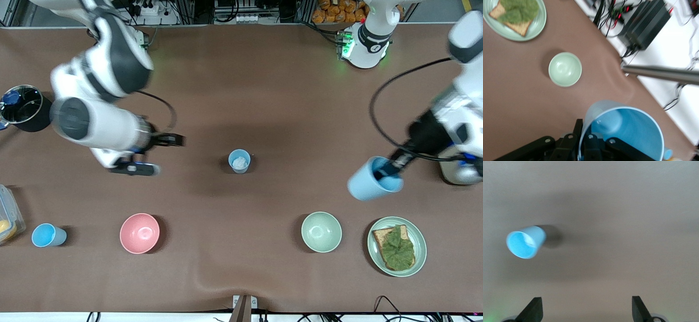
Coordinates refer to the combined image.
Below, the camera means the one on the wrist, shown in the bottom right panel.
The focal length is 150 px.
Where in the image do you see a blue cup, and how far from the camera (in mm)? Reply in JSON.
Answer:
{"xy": [526, 243], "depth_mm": 443}

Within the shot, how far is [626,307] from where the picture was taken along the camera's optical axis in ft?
1.777

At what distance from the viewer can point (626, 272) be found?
483 millimetres

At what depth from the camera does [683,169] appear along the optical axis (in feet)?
1.122

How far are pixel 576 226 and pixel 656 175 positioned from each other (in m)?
0.246

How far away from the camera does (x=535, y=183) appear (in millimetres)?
416

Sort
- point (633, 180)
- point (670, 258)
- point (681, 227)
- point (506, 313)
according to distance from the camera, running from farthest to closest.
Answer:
point (506, 313), point (670, 258), point (681, 227), point (633, 180)

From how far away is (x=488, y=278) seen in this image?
58.9cm

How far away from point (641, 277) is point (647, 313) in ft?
1.282

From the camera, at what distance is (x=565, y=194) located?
0.415m

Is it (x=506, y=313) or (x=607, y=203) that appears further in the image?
(x=506, y=313)

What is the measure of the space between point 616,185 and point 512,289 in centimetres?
53.5

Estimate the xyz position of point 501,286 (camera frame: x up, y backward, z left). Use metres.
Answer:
(-0.174, -0.596, 0.343)

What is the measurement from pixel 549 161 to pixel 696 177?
360 millimetres

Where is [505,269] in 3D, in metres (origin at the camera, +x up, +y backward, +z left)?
(-0.101, -0.557, 0.306)

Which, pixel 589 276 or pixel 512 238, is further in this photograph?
pixel 589 276

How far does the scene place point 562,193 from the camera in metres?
0.415

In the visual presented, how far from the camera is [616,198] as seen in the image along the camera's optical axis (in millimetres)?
395
